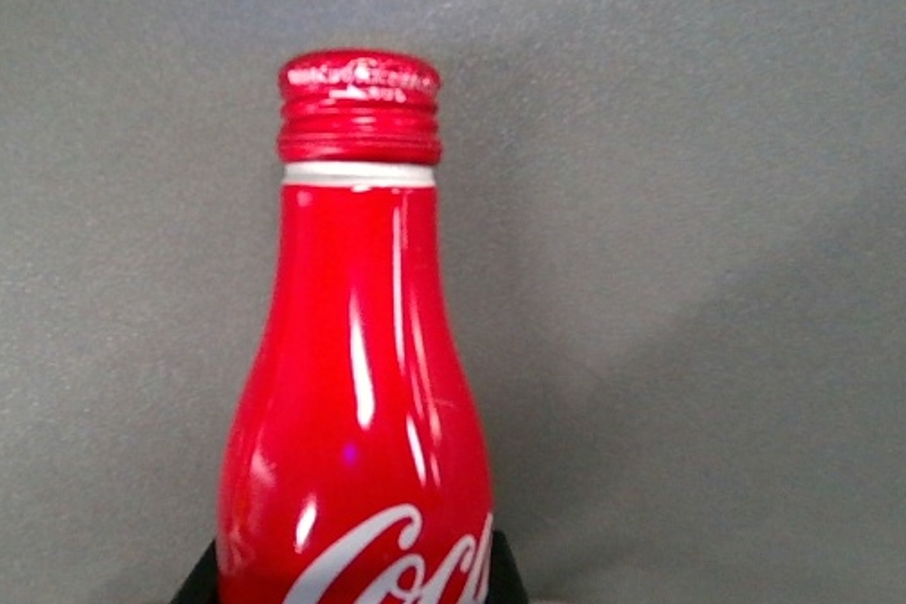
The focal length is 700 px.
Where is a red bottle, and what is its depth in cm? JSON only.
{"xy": [356, 479], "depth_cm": 10.5}
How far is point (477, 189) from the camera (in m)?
0.144
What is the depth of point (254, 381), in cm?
11.5
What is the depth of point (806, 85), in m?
0.139
